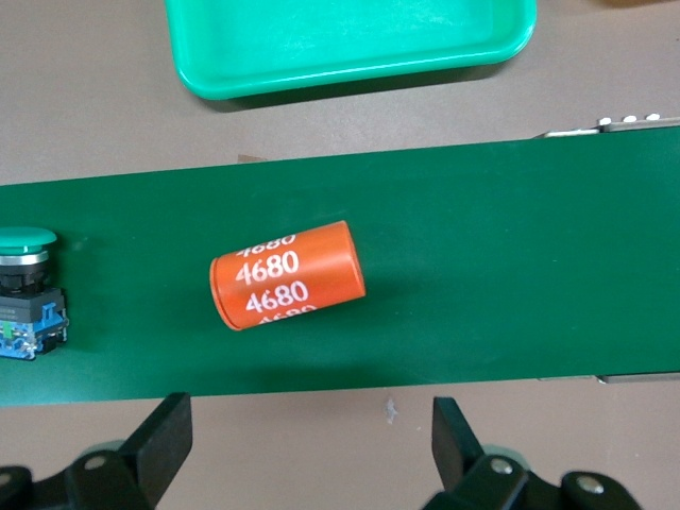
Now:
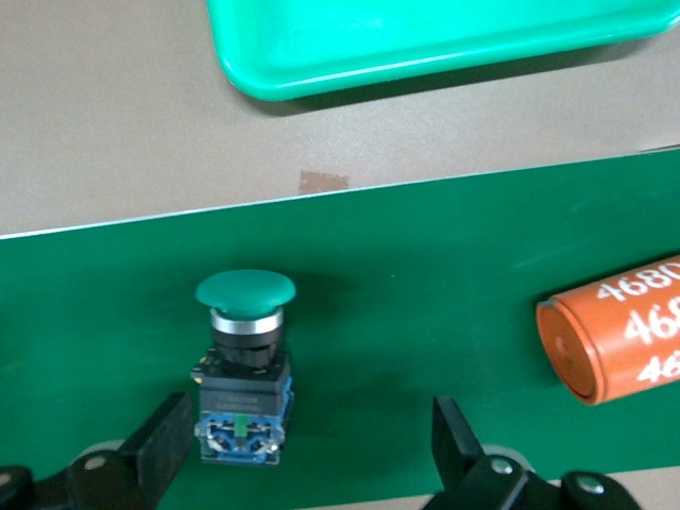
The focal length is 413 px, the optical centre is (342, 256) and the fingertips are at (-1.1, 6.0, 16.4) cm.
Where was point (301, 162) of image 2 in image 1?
[239, 147]
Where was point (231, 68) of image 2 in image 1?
[183, 74]
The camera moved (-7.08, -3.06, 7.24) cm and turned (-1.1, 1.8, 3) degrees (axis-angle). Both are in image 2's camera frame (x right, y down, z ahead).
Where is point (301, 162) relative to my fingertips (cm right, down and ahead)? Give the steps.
Same point in image 1: (239, 147)
Lens distortion: small
With the camera's turn undone = (239, 147) rotated by (1.1, -1.8, -3) degrees = (219, 143)
Shift in x = 219 - 301 = -82 px
Pixels from centre = 219 - 342 = -123 px
Depth = (focal length · move right - pixels from centre · move ahead) / shift = (413 · (-7.08) - (-123) · 7.24) / (-82) = (-2924.04 - (-890.52)) / (-82) = -2033.52 / (-82) = 24.8 cm
Right of the camera = (x - centre x) · depth / focal length = (301 - 342) · 24.8 / 413 = -2.5 cm
Down from the camera = (y - centre y) · depth / focal length = (162 - 256) · 24.8 / 413 = -5.6 cm
From the fingertips = (right, down, depth) - fingertips = (-2.5, -5.6, 24.8) - (-1.1, 6.0, 16.4) = (-1.4, -11.6, 8.4) cm
Between the fingers? no
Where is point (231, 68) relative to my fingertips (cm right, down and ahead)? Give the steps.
Same point in image 1: (183, 74)
Lens distortion: small
With the camera's turn undone = (183, 74) rotated by (1.1, -1.8, -3) degrees = (157, 71)
Shift in x = 157 - 231 = -74 px
Pixels from centre = 157 - 342 = -185 px
Depth = (focal length · move right - pixels from centre · move ahead) / shift = (413 · (-7.08) - (-185) · 7.24) / (-74) = (-2924.04 - (-1339.4)) / (-74) = -1584.64 / (-74) = 21.4 cm
Right of the camera ≈ -5.8 cm
Down from the camera ≈ -9.9 cm
From the fingertips = (right, down, depth) - fingertips = (-5.8, -9.9, 21.4) - (-1.1, 6.0, 16.4) = (-4.7, -15.9, 5.0) cm
Between the fingers? no
